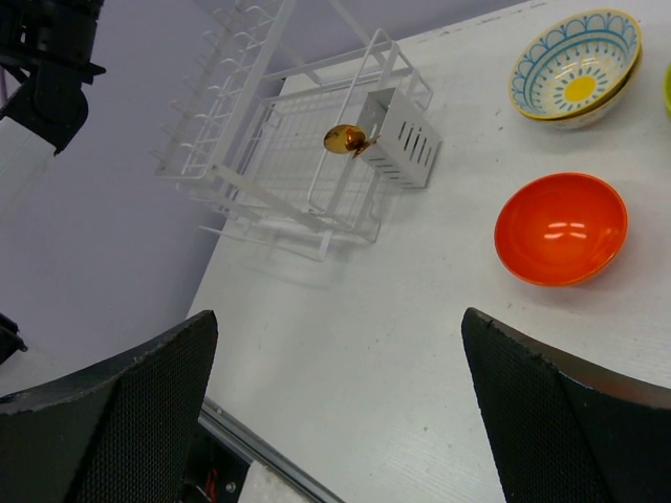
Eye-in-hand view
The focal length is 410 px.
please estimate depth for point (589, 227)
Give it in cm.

I'd say 38.3 cm.

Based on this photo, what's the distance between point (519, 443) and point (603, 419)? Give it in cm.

Best guess: 3.8 cm.

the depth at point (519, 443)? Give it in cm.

Roughly 10.1 cm.

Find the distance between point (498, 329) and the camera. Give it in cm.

Roughly 11.7 cm.

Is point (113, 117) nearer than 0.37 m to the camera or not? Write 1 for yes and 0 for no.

0

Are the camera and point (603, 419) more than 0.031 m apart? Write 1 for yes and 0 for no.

1

